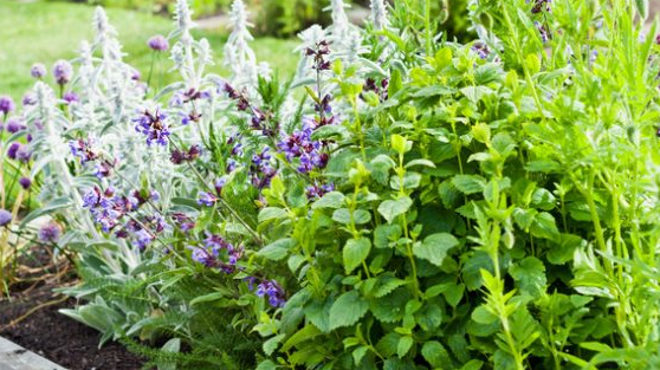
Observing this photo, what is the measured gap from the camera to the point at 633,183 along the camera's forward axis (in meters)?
1.96

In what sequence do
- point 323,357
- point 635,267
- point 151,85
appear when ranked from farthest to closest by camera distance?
point 151,85 → point 323,357 → point 635,267

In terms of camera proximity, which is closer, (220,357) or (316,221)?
(316,221)

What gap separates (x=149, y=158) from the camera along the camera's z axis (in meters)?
3.04

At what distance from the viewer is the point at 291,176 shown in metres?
2.70

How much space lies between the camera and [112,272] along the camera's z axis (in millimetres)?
3348

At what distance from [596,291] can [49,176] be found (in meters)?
2.03

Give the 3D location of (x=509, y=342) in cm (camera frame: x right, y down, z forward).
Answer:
(32, 28, 197)

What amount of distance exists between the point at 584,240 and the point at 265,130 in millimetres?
849

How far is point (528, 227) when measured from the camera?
2136 millimetres

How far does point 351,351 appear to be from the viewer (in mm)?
2318

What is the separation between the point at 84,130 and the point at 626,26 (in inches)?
72.8

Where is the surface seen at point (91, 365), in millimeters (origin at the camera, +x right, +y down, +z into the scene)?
(-690, 524, 3140)

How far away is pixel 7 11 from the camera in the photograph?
972 cm

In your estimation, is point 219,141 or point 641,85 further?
point 219,141

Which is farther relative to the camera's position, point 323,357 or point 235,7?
point 235,7

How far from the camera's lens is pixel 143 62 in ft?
22.7

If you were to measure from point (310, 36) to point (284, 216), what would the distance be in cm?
78

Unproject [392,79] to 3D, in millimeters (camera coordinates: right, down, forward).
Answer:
(140, -237, 2443)

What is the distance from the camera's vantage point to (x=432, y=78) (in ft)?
7.81

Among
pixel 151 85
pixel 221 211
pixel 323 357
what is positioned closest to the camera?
pixel 323 357

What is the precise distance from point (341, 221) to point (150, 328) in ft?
3.51

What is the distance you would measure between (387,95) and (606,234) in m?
0.63
